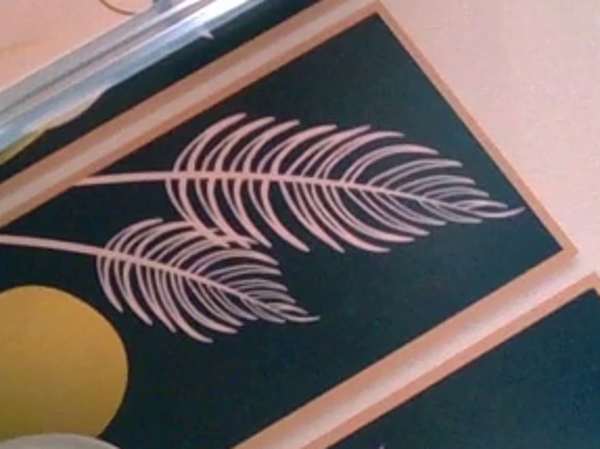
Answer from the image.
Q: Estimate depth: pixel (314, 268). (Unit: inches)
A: Roughly 32.1 in
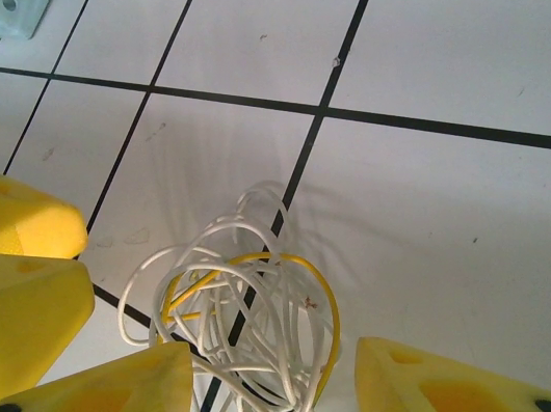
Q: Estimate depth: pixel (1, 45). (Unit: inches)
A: Roughly 12.2 in
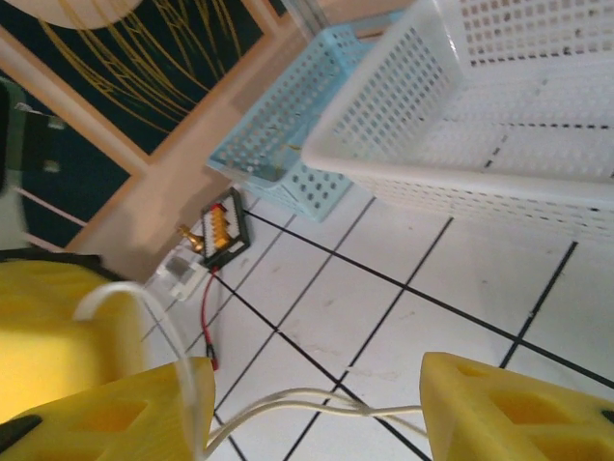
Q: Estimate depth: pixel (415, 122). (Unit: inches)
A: Roughly 16.8 in
